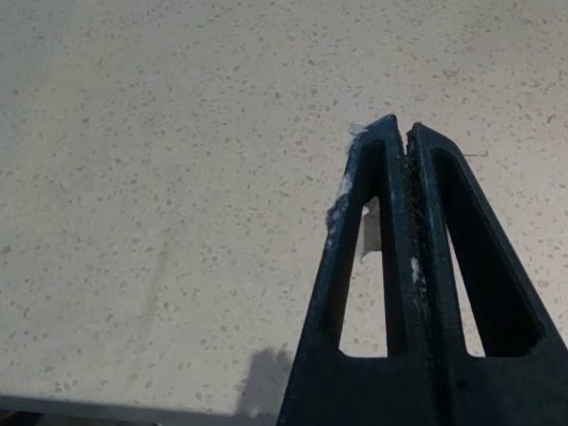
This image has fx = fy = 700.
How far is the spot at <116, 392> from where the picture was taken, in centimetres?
33.3
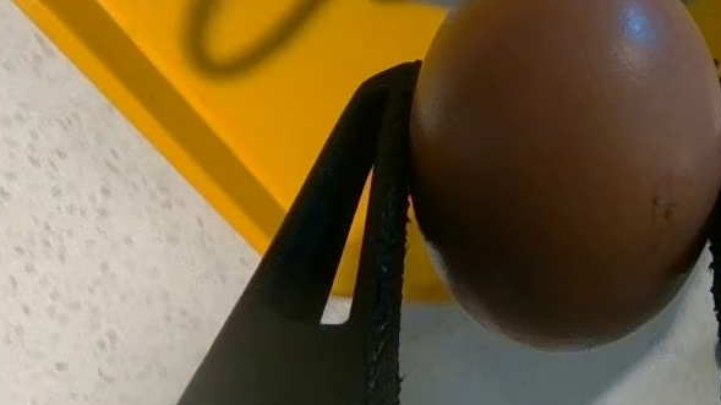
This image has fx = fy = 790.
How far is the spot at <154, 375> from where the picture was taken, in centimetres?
31.6
